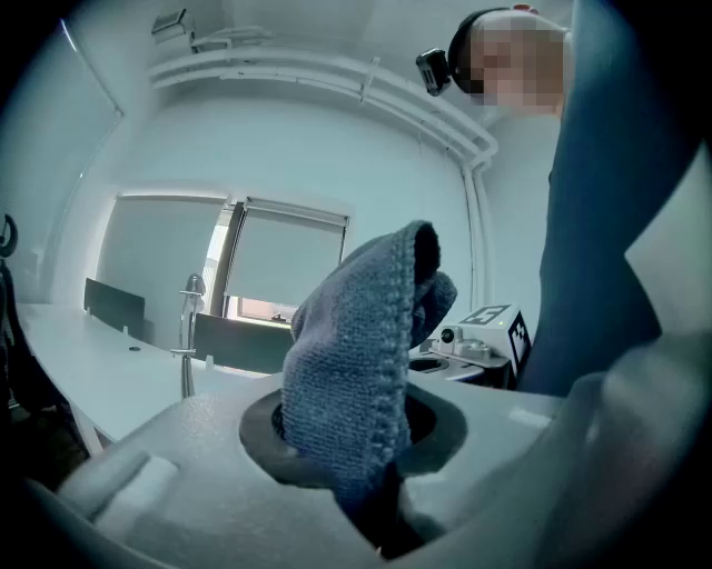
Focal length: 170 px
Q1. Which of the point at column 490, row 328 or the point at column 217, row 325 is the shorter distance from the camera? Answer in a sentence.
A1. It's the point at column 490, row 328.

Q2. Find the distance between the point at column 467, row 222 and the camera. Tell me briefly.
A2. About 1335 millimeters.

Q3. What depth does the camera see the point at column 491, row 342 at? Tell me briefly.
A3. Somewhere near 131 millimeters.

Q4. So which is further, the point at column 308, row 256 or the point at column 381, row 346? Answer in a sentence.
A4. That's the point at column 308, row 256.

Q5. Taking depth into account, what's the distance between the point at column 308, row 256 and the point at column 217, row 325? Tell me briefly.
A5. About 659 millimeters apart.

